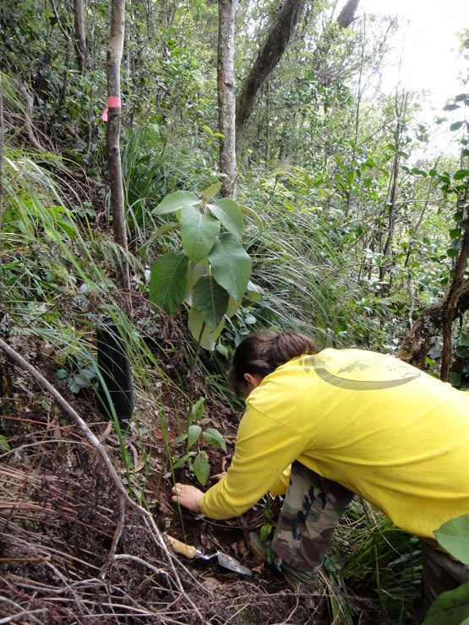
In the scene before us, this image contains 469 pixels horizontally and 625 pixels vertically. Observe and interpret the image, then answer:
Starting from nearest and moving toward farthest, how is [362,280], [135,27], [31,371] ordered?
[31,371]
[362,280]
[135,27]

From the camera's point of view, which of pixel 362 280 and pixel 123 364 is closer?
pixel 123 364

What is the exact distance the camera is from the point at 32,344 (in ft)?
5.41

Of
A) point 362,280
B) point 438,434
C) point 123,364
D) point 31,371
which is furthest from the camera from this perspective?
point 362,280

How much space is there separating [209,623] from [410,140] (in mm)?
4551

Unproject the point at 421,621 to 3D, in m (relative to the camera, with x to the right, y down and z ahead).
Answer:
(0.73, 1.21, 1.67)

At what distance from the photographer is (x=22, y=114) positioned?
331cm

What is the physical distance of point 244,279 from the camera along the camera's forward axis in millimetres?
1586

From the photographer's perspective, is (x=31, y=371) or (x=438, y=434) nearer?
(x=31, y=371)

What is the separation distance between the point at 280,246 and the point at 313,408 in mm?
2135

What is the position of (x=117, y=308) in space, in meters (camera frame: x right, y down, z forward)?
(-0.43, -0.01, 1.59)

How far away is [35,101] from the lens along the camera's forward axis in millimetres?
3619

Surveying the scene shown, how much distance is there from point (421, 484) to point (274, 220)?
111 inches

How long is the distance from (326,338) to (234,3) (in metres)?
3.21

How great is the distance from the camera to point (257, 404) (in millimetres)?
1514

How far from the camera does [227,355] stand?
2607 mm

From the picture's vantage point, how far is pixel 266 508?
2061 millimetres

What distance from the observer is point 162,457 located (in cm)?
202

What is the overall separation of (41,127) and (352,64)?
23.4 feet

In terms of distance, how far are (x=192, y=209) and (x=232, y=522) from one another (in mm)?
1456

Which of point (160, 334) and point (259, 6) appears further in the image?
point (259, 6)

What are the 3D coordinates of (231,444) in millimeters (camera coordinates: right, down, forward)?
(-19, 754, 2443)

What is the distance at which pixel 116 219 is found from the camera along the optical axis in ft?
6.77
